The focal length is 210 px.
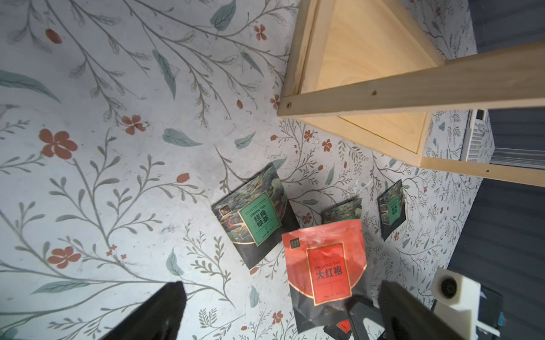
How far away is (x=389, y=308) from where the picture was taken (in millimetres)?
83

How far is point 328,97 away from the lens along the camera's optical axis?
165mm

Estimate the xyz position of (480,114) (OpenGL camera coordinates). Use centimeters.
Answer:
(53.2, 13.3, -51.2)

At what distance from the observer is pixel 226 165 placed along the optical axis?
209 mm

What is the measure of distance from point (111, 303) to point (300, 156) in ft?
0.733

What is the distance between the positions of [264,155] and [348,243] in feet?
0.394

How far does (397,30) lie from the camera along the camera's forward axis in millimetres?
278

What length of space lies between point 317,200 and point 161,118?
0.203 m

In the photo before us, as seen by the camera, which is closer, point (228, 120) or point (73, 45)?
point (73, 45)

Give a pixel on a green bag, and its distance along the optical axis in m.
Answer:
(256, 219), 0.229 m

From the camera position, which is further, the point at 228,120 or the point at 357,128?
the point at 357,128

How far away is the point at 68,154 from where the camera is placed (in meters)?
0.149

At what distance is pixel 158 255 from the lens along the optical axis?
189 mm

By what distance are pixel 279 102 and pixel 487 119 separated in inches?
27.70

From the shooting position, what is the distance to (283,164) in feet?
0.801

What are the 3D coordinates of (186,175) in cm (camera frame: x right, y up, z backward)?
(-7.8, -0.5, -19.1)

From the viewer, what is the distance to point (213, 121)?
7.74 inches

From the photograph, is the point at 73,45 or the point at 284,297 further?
the point at 284,297
